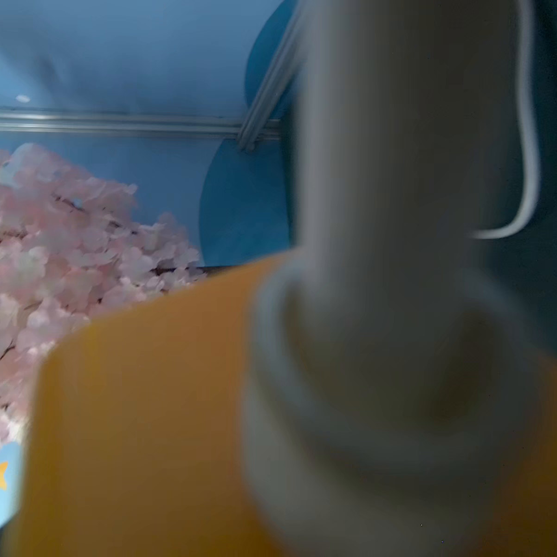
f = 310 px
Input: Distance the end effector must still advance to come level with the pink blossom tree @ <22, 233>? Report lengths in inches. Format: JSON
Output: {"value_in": 11.7}
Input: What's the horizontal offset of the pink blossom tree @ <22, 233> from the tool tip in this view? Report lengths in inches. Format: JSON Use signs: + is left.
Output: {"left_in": 10.9}
